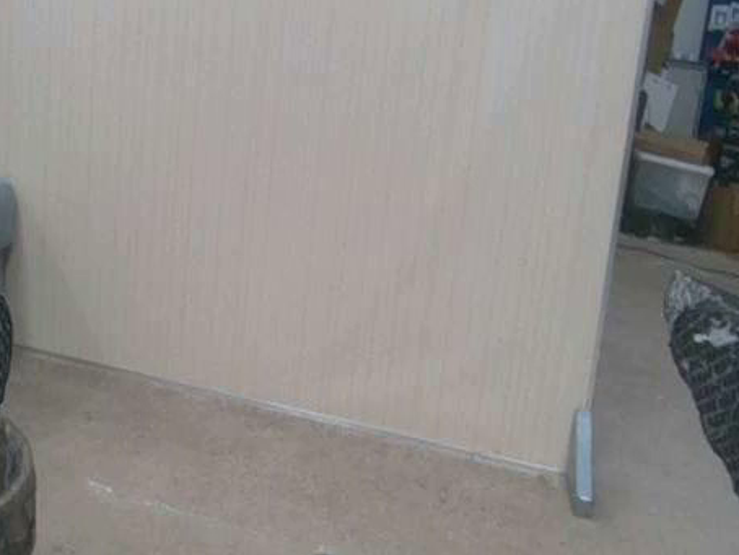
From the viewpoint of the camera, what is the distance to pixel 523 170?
1458 mm

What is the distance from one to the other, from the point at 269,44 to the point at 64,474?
0.674m

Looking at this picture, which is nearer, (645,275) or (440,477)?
(440,477)

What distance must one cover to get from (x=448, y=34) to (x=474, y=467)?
23.28 inches

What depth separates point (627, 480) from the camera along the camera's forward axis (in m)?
1.612

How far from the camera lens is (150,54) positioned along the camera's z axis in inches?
57.88

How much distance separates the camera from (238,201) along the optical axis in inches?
59.37

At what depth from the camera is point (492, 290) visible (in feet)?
4.927

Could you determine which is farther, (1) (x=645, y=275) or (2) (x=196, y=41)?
(1) (x=645, y=275)

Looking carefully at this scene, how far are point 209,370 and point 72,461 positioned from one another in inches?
15.11

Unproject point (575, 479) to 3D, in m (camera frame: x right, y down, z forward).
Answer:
(0.358, 0.269, 1.456)

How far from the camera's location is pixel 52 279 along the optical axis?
1.565 m

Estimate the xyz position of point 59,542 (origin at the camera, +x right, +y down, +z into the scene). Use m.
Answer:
(-0.429, 0.276, 1.051)

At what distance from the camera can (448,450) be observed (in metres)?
1.557

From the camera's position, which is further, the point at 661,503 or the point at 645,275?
the point at 645,275

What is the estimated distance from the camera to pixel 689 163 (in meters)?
4.159

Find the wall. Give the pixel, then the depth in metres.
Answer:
(319, 33), 1.442 metres

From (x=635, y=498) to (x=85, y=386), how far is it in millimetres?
1048
